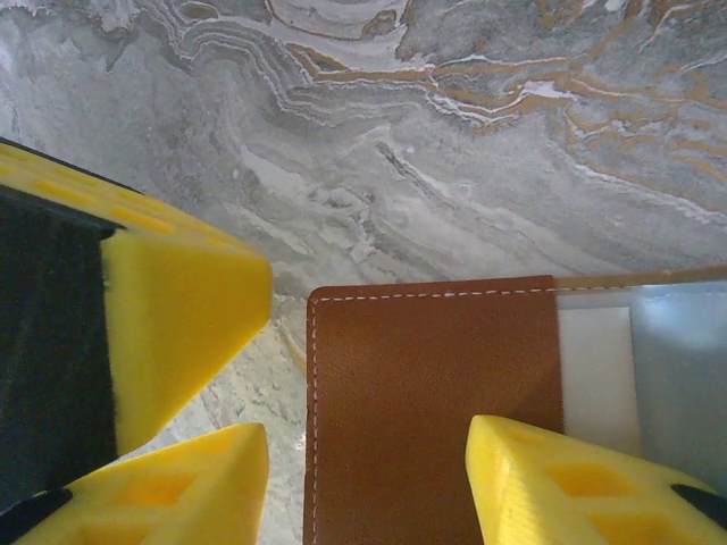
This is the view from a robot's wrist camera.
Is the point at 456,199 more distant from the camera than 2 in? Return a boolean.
true

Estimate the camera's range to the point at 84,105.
approx. 16.0 cm

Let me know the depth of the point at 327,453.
approx. 10.8 cm

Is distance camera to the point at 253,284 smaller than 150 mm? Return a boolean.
true

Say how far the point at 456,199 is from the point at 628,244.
approx. 3.7 cm

